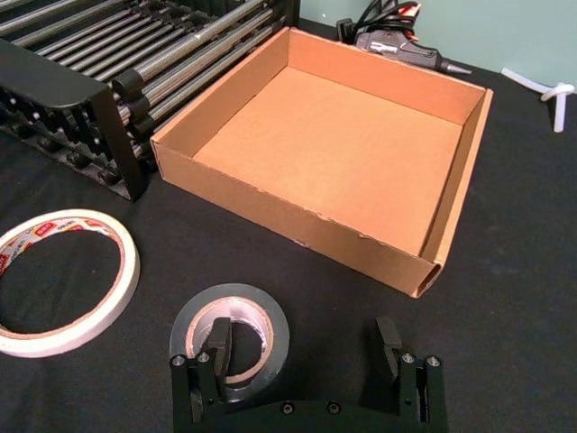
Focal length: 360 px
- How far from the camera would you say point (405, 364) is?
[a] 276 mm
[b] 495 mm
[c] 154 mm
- [c] 154 mm
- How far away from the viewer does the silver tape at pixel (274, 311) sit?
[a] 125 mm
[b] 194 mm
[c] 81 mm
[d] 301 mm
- [b] 194 mm
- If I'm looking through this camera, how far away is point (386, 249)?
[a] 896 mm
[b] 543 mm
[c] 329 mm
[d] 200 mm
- [d] 200 mm
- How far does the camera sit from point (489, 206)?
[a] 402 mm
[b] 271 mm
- [b] 271 mm
